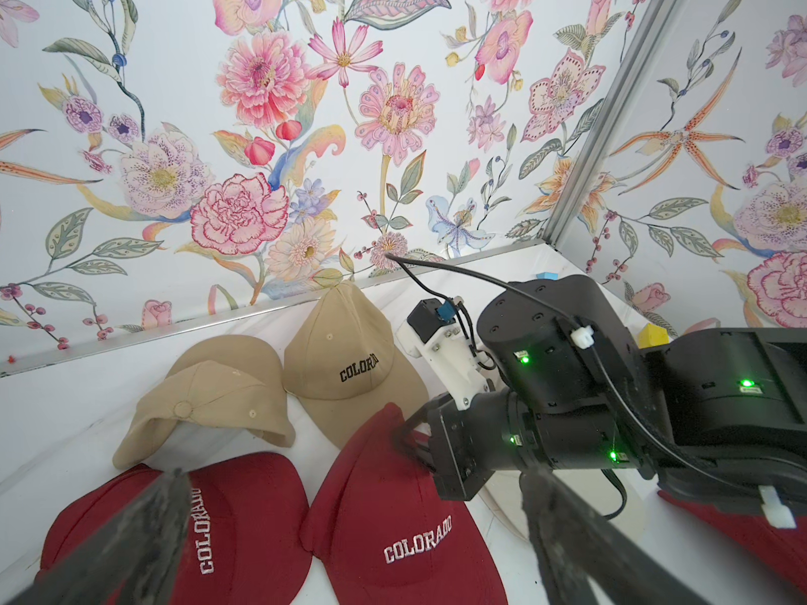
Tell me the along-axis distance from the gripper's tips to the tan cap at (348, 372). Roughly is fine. 31 centimetres
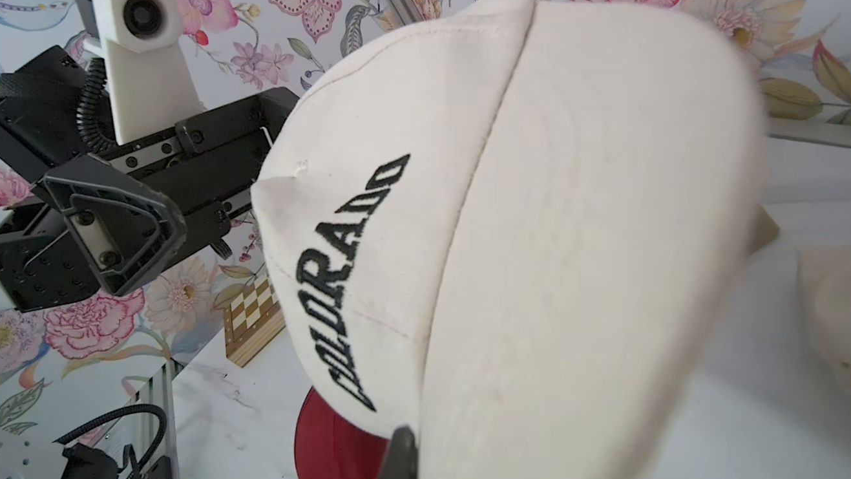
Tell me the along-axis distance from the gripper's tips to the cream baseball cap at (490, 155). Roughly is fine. 2 centimetres
